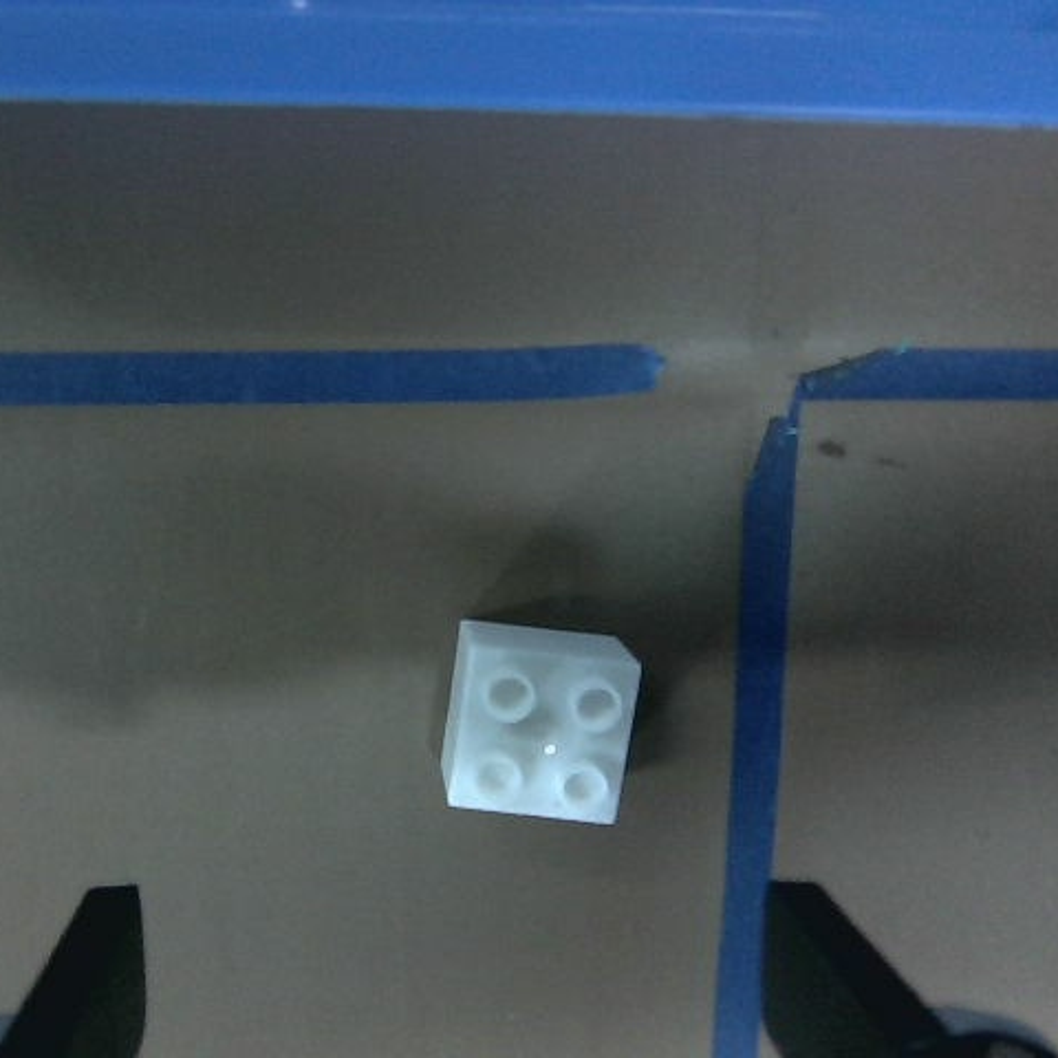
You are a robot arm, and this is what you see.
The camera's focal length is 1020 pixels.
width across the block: 32 millimeters
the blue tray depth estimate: 164 millimeters
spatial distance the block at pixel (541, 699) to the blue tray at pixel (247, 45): 121 millimeters
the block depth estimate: 184 millimeters
